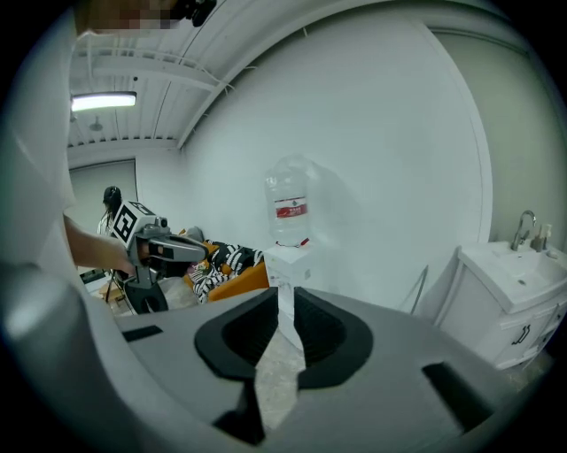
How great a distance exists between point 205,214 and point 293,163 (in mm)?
2094

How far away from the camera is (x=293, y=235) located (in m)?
0.790

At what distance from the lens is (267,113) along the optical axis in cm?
101.5

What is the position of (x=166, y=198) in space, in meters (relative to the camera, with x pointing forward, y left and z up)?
(2.254, 2.503, 0.508)

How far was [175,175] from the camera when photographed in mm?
2360

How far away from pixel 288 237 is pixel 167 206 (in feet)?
9.654

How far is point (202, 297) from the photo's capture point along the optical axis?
1.149m

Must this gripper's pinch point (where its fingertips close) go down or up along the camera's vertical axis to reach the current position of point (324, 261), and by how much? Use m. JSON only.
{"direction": "down", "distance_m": 0.260}

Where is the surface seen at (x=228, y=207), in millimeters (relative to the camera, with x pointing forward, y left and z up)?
(1684, 750, 201)

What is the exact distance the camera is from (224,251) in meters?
1.488

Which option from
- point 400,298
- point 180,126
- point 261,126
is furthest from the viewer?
point 180,126

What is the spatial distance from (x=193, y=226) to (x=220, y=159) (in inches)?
74.32

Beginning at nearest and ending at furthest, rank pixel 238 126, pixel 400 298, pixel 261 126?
1. pixel 400 298
2. pixel 261 126
3. pixel 238 126

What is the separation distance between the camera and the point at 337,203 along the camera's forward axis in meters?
0.881

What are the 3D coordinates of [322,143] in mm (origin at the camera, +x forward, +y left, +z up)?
(835, -265, 551)

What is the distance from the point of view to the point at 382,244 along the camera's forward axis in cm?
75.8

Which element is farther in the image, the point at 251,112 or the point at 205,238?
the point at 205,238

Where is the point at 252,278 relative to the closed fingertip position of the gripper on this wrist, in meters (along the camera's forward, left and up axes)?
(1.136, 0.316, -0.497)

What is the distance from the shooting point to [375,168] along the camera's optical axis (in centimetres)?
69.1

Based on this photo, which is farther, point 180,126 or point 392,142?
point 180,126

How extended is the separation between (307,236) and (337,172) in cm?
47.0

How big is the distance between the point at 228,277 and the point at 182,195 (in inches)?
90.64

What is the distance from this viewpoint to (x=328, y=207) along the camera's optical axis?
36.36 inches

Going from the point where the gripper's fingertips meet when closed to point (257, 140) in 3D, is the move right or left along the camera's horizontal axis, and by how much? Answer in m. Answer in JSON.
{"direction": "left", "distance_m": 0.256}

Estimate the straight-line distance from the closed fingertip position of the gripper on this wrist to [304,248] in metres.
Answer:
0.740

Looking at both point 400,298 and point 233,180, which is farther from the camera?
point 233,180

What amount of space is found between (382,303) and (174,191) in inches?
147.60
